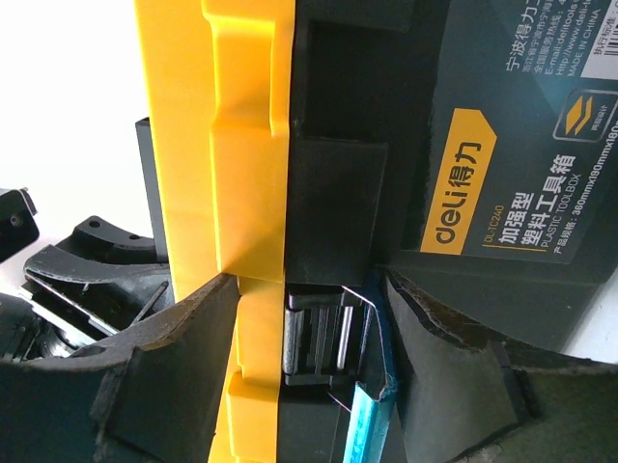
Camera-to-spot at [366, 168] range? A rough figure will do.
The spot at [366, 168] has a depth from the camera of 0.11 metres.
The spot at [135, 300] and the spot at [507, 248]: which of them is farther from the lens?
In this photo, of the spot at [135, 300] and the spot at [507, 248], the more distant one is the spot at [135, 300].
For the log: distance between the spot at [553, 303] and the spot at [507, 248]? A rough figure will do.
The distance of the spot at [553, 303] from the spot at [507, 248] is about 0.04 metres.
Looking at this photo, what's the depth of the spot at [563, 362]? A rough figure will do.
The depth of the spot at [563, 362] is 0.06 metres.
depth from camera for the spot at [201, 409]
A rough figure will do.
From the look of it, the spot at [201, 409] is 0.10 metres from the camera.
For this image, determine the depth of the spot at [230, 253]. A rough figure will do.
The picture puts the spot at [230, 253] at a depth of 0.13 metres.
